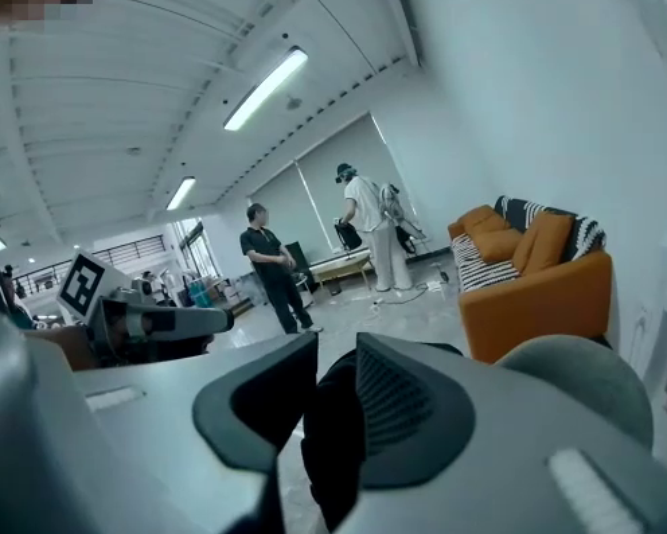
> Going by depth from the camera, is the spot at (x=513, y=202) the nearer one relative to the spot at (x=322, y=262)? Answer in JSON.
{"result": true}
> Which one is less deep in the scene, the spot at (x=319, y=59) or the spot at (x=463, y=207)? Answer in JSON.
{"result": "spot at (x=319, y=59)"}
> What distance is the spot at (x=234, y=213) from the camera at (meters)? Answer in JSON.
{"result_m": 4.65}
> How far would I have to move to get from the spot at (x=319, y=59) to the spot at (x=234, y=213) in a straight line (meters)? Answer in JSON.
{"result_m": 3.94}
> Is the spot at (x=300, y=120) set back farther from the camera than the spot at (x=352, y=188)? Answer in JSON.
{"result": true}
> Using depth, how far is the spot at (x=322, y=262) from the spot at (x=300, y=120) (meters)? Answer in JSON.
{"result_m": 2.75}
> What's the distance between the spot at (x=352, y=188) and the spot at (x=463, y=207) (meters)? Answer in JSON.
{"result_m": 1.57}
